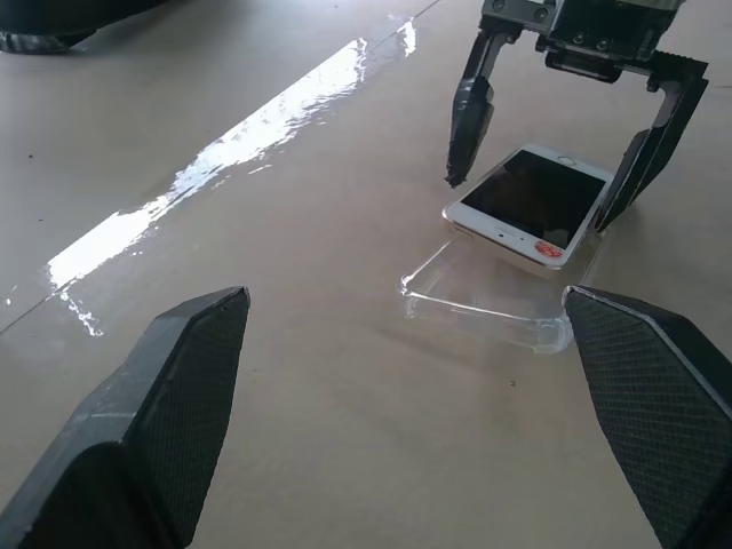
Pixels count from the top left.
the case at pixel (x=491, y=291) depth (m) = 0.201
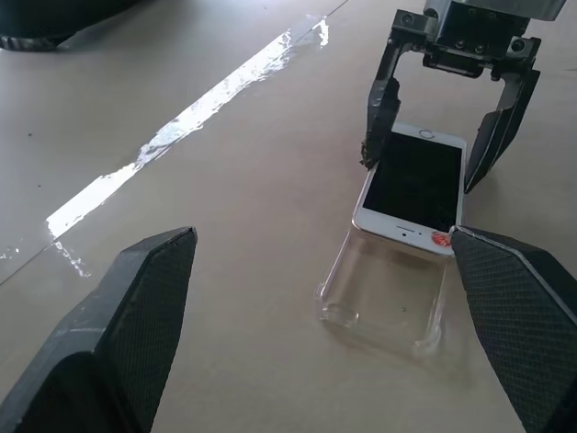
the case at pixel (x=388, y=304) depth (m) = 0.182
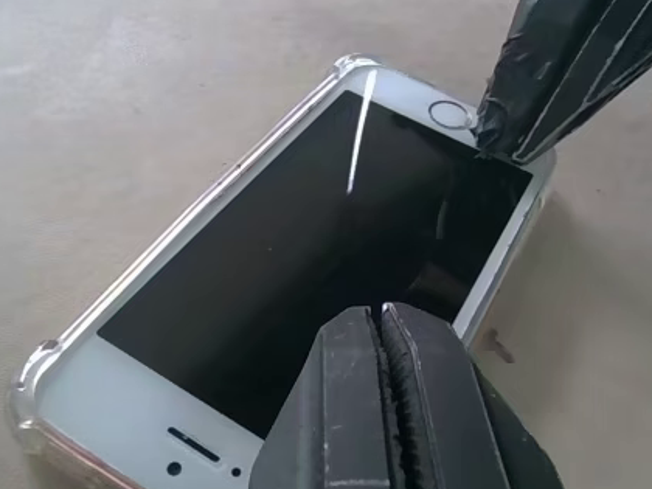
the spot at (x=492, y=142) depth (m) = 0.135
